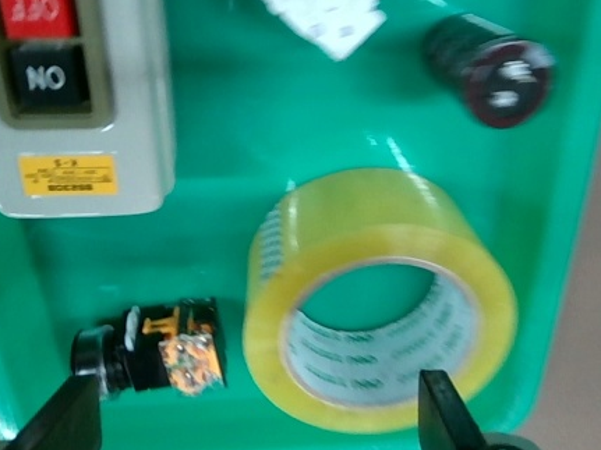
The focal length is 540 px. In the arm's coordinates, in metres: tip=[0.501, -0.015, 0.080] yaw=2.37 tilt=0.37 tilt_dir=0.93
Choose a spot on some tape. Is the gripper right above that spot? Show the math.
Tape: pixel (368, 213)
Going straight down, the gripper lands at: (261, 280)
Gap right in the image: about 0.042 m
Gap up in the image: about 0.024 m
Image right, in the arm's axes = (cos(yaw), sin(yaw)) = (cos(2.37), sin(2.37)) = (-0.717, 0.697)
Image up, in the arm's axes = (-sin(yaw), cos(yaw)) = (-0.697, -0.717)
Move = gap right * image right + gap up * image up = 0.042 * (-0.717, 0.697) + 0.024 * (-0.697, -0.717) = (-0.047, 0.012) m
Target = tip + move = (0.501, -0.015) + (-0.047, 0.012) = (0.454, -0.003) m
Length of the move = sqrt((-0.047)^2 + 0.012^2) = 0.049 m
Lined up (within 0.02 m)? 0.049 >= 0.02, so no
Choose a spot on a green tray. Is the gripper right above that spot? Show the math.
Green tray: pixel (208, 201)
Going straight down, the gripper lands at: (261, 280)
Gap right in the image: about -0.023 m
Gap up in the image: about 0.014 m
Image right, in the arm's axes = (cos(yaw), sin(yaw)) = (cos(2.37), sin(2.37)) = (-0.717, 0.697)
Image up, in the arm's axes = (-sin(yaw), cos(yaw)) = (-0.697, -0.717)
Move = gap right * image right + gap up * image up = -0.023 * (-0.717, 0.697) + 0.014 * (-0.697, -0.717) = (0.007, -0.026) m
Target = tip + move = (0.501, -0.015) + (0.007, -0.026) = (0.508, -0.041) m
Length of the move = sqrt(0.007^2 + (-0.026)^2) = 0.027 m
Lined up (within 0.02 m)? 0.027 >= 0.02, so no
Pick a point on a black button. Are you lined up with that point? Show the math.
Black button: pixel (490, 68)
Going straight down, the gripper lands at: (261, 280)
Gap right in the image: about 0.077 m
Gap up in the image: about 0.083 m
Image right, in the arm's axes = (cos(yaw), sin(yaw)) = (cos(2.37), sin(2.37)) = (-0.717, 0.697)
Image up, in the arm's axes = (-sin(yaw), cos(yaw)) = (-0.697, -0.717)
Move = gap right * image right + gap up * image up = 0.077 * (-0.717, 0.697) + 0.083 * (-0.697, -0.717) = (-0.113, -0.006) m
Target = tip + move = (0.501, -0.015) + (-0.113, -0.006) = (0.388, -0.021) m
Length of the move = sqrt((-0.113)^2 + (-0.006)^2) = 0.113 m
Lined up (within 0.02 m)? 0.113 >= 0.02, so no
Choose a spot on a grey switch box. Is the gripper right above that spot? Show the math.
Grey switch box: pixel (55, 63)
Going straight down, the gripper lands at: (261, 280)
Gap right in the image: about -0.056 m
Gap up in the image: about 0.091 m
Image right, in the arm's axes = (cos(yaw), sin(yaw)) = (cos(2.37), sin(2.37)) = (-0.717, 0.697)
Image up, in the arm's axes = (-sin(yaw), cos(yaw)) = (-0.697, -0.717)
Move = gap right * image right + gap up * image up = -0.056 * (-0.717, 0.697) + 0.091 * (-0.697, -0.717) = (-0.023, -0.104) m
Target = tip + move = (0.501, -0.015) + (-0.023, -0.104) = (0.478, -0.119) m
Length of the move = sqrt((-0.023)^2 + (-0.104)^2) = 0.107 m
Lined up (within 0.02 m)? 0.107 >= 0.02, so no
